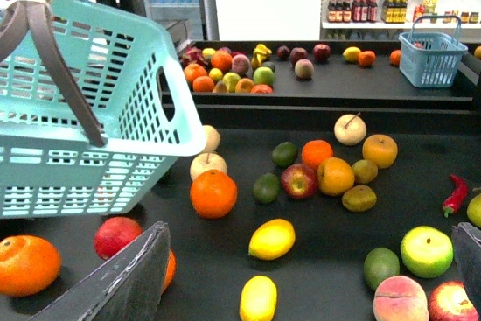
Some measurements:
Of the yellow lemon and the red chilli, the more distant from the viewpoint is the red chilli.
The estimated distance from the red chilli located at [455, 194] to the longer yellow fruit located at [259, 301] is 499 millimetres.
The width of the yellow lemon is 90 millimetres.
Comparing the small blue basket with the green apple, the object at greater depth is the small blue basket.
